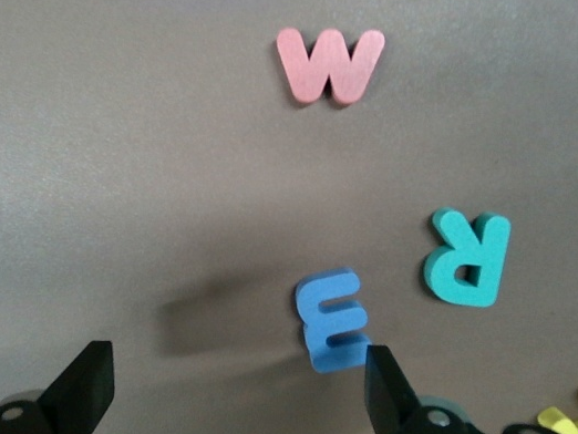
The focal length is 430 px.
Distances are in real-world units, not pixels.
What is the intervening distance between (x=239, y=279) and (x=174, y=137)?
0.058 m

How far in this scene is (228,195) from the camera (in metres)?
0.157

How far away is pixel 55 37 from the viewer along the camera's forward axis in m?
0.144

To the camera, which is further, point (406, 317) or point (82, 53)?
point (406, 317)

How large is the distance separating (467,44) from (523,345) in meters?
0.116

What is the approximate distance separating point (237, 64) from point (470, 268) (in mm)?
113

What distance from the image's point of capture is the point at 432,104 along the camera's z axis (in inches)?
6.04

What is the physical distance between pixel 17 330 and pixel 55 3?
12.4 centimetres

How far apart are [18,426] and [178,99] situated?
10.8cm

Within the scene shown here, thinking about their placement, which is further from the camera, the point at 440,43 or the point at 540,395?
the point at 540,395

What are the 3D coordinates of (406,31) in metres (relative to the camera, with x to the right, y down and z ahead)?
(0.041, -0.064, 0.148)

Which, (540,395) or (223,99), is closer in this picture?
(223,99)

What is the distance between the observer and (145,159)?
15.3 centimetres

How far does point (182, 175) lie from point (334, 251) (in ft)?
0.207

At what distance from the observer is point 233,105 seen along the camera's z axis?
0.496ft

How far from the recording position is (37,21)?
14.3cm

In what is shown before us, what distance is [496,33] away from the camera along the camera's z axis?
0.491 ft

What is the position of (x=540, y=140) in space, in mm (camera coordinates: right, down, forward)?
(90, -28, 157)

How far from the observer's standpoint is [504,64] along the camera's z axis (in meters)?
0.152

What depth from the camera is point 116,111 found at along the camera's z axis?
15.0 centimetres

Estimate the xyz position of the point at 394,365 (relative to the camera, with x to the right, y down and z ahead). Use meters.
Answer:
(0.032, 0.046, 0.135)
